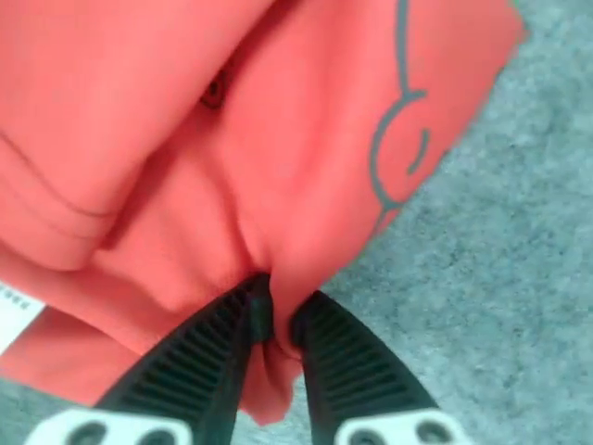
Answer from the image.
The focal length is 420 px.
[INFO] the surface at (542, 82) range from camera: 0.11 m
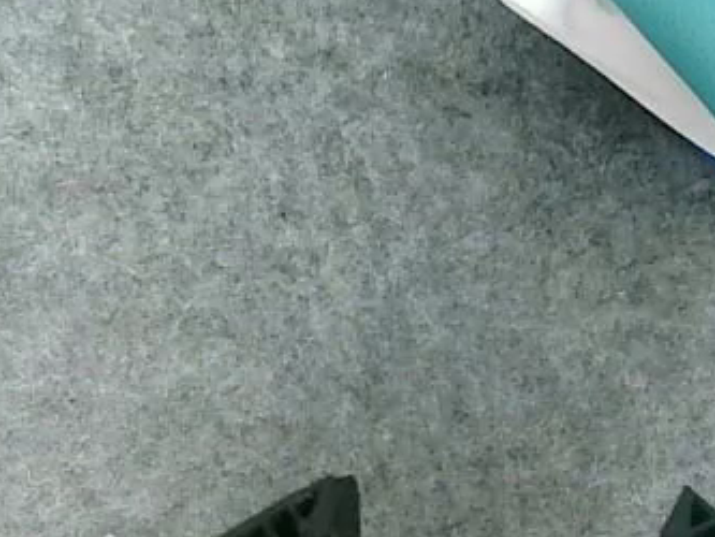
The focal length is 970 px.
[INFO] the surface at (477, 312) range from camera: 0.23 m
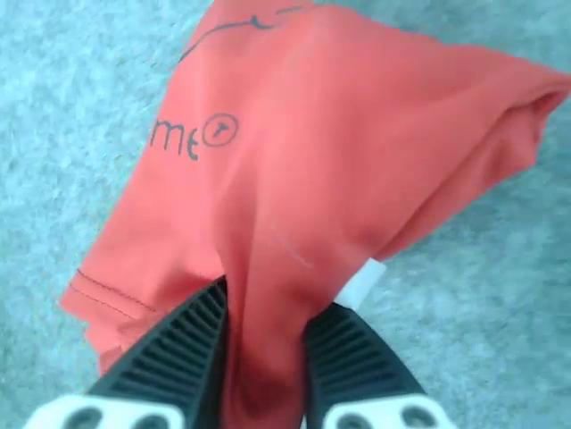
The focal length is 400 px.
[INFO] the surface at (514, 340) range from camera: 0.17 m
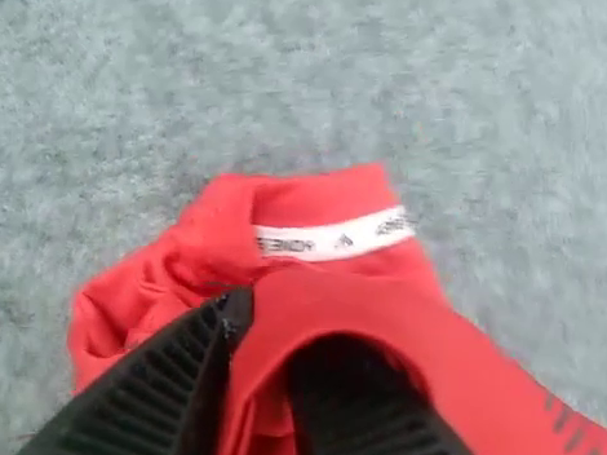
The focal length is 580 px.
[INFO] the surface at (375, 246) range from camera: 0.17 m
